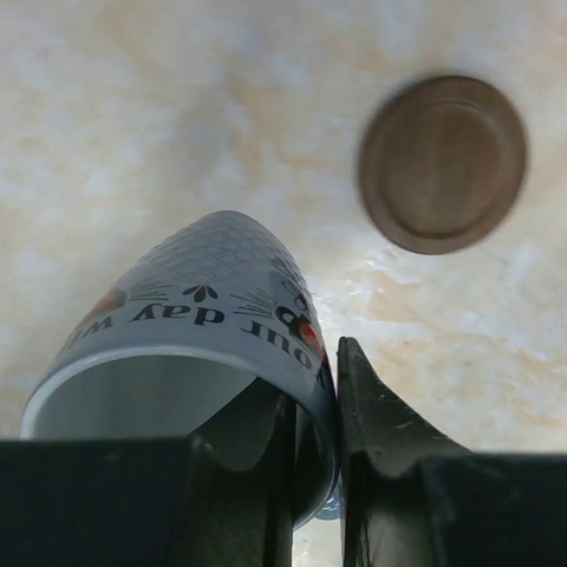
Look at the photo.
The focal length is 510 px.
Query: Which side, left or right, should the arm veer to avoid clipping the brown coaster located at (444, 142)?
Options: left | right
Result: left
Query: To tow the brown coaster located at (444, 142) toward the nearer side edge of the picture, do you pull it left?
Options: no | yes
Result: no
